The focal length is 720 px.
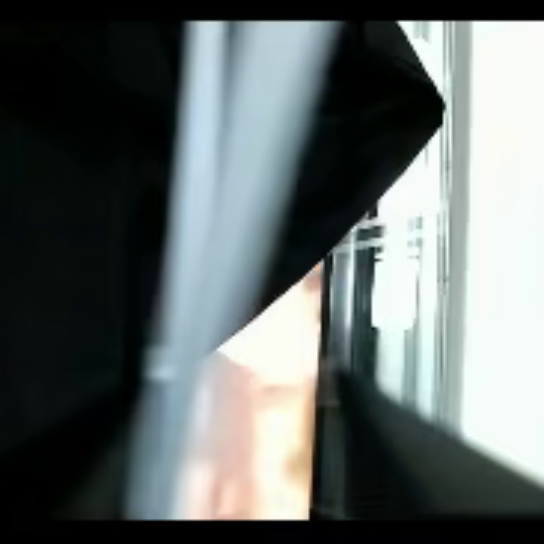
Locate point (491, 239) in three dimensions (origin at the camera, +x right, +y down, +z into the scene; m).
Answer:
(0.111, -0.017, 0.370)

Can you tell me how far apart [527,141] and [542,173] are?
19 mm

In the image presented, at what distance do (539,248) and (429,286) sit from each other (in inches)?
2.81

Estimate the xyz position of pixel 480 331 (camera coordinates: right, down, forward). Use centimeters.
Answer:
(10.4, 3.0, 36.4)

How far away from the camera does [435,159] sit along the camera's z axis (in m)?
0.358

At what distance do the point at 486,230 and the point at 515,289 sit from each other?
1.38 inches

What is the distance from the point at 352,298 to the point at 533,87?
0.515 ft

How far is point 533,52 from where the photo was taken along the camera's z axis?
0.387 metres

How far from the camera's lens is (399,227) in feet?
1.139

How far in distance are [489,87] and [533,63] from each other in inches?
1.28

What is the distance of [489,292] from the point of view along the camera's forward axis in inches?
14.47

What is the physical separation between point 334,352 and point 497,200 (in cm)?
12.1

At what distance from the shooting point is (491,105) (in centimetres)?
37.5

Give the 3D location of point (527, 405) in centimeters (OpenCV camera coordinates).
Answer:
(13.0, 6.8, 37.2)

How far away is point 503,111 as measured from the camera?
37.7 cm

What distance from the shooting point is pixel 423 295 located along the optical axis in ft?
1.150

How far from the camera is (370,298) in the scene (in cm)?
33.8

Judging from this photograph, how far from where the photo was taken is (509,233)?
375mm
